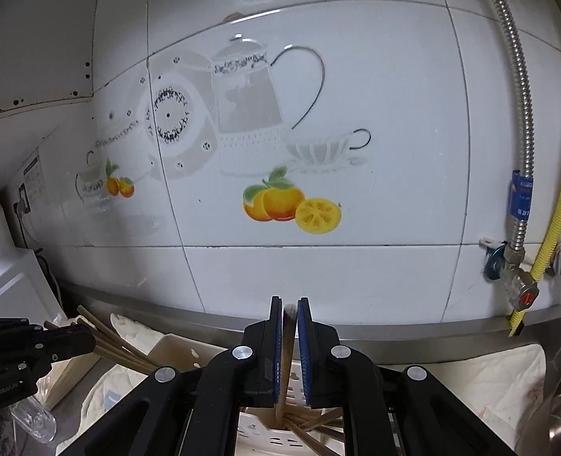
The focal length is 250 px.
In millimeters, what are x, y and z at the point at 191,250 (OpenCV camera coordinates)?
(-113, 27, 303)

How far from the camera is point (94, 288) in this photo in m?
0.436

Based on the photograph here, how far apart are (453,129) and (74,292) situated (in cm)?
75.5

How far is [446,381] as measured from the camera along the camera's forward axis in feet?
0.751

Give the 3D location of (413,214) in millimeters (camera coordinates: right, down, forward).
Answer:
(127, -15, 216)

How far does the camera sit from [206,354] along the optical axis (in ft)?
0.821

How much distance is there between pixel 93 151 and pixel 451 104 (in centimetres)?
45.5

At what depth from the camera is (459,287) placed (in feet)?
0.746

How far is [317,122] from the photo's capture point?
208 millimetres

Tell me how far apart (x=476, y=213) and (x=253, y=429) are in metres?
0.310

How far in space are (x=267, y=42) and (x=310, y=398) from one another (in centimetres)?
26.1

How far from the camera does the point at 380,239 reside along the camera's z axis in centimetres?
23.5

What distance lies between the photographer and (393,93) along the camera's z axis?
0.588 feet

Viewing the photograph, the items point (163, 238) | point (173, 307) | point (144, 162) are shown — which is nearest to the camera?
point (144, 162)

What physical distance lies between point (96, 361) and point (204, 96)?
0.550 m

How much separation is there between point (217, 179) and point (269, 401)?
0.229m

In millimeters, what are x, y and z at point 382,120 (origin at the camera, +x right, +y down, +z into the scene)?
(89, -95, 192)

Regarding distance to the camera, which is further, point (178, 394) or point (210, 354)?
point (210, 354)

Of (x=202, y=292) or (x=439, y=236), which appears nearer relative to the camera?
(x=439, y=236)

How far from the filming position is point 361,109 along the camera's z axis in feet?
0.634

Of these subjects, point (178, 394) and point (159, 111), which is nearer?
point (178, 394)

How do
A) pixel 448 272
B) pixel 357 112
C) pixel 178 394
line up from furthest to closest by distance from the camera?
1. pixel 448 272
2. pixel 357 112
3. pixel 178 394

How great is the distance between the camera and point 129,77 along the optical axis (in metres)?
0.231
